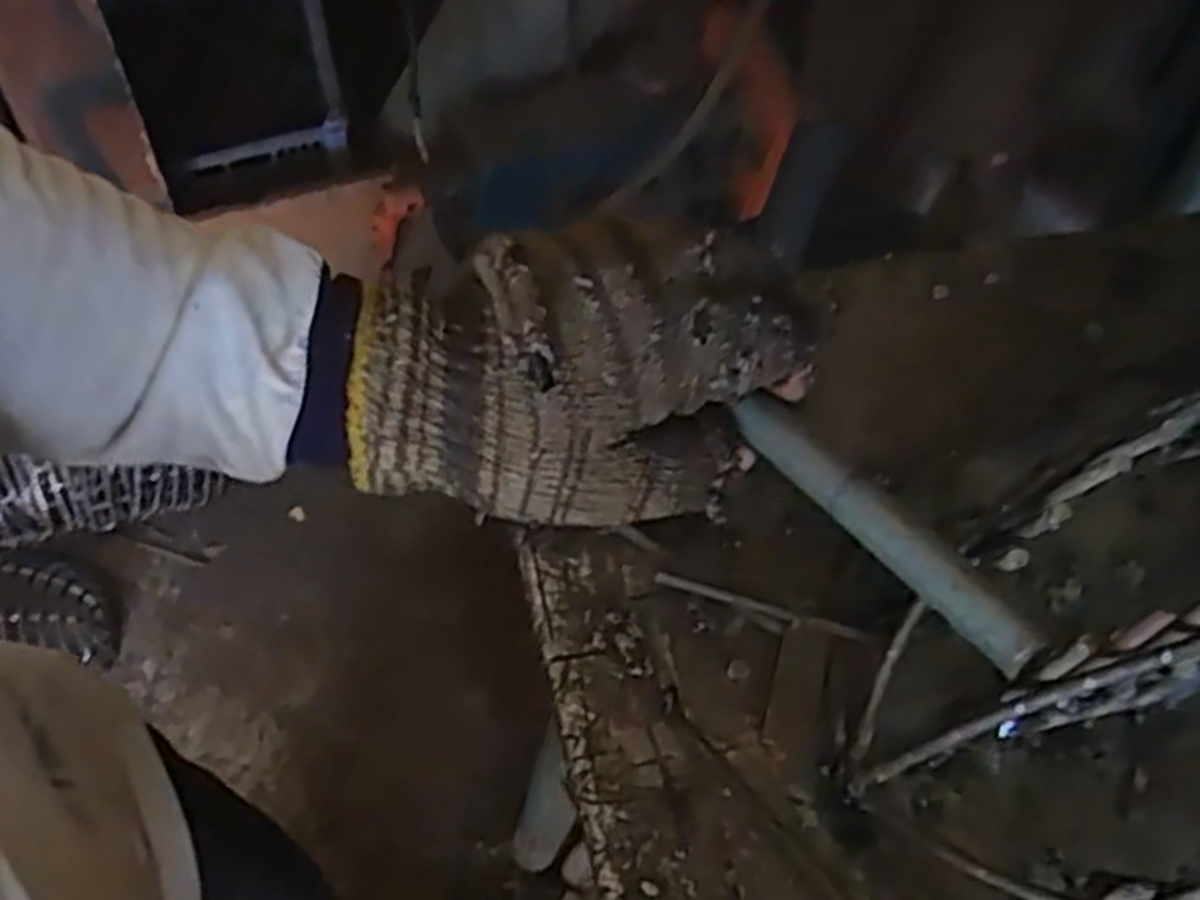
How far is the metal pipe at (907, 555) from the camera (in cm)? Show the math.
Opposite edges: (742, 401), (1030, 661)
Physical size ~ 12.5 cm
Size in the image = sqrt((1030 - 742)**2 + (661 - 401)**2) = 388 px
Focal length ~ 1100 px
Distance from the camera = focal length * physical size / size in the image = 1100 * 12.5 / 388 = 35.4 cm
